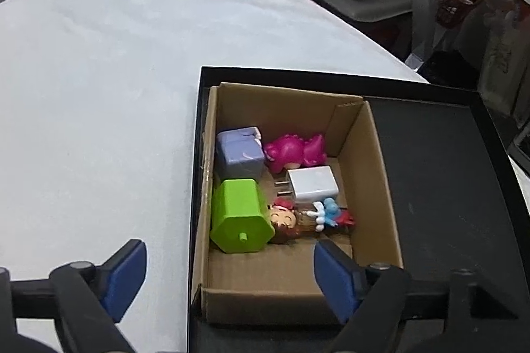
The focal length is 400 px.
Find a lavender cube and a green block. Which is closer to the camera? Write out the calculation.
Lavender cube: pixel (240, 157), depth ≈ 36.5 cm
Green block: pixel (243, 226), depth ≈ 32.7 cm
Depths: 32.7 < 36.5
Answer: green block
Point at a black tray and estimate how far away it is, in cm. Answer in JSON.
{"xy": [461, 210], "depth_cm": 40.8}
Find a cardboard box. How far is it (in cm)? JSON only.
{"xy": [257, 300], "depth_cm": 25.8}
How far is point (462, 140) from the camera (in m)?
0.474
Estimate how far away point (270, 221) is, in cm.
33.8
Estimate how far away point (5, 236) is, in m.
0.345
